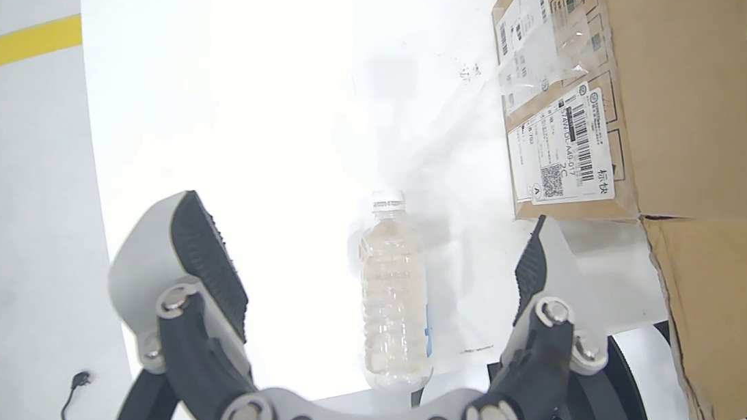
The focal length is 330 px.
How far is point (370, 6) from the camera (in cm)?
35.1
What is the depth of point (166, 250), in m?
0.09
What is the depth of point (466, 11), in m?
0.36
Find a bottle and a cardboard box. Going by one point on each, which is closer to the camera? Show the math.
Bottle: pixel (398, 348), depth ≈ 28.0 cm
Cardboard box: pixel (699, 130), depth ≈ 13.6 cm
Depths: 13.6 < 28.0
Closer to the camera: cardboard box
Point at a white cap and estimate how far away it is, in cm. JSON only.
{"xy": [386, 200], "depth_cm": 28.4}
